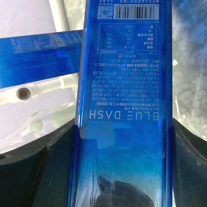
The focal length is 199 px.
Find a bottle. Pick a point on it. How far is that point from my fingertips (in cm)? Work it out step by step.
Where the fingertips would meet: pixel (124, 121), depth ≈ 14.9 cm
Bottle: pixel (122, 78), depth ≈ 12.3 cm
Forward = object depth − fingertip depth = 12.3 − 14.9 = -2.6 cm
Right of the fingertips ≈ 0.0 cm
Down from the fingertips ≈ -3.0 cm
Total distance = √(forward² + right² + down²) = √((-2.6)² + 0.0² + (-3.0)²) = 4.0 cm
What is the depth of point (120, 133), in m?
0.116
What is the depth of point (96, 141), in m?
0.115
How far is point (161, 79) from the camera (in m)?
0.122
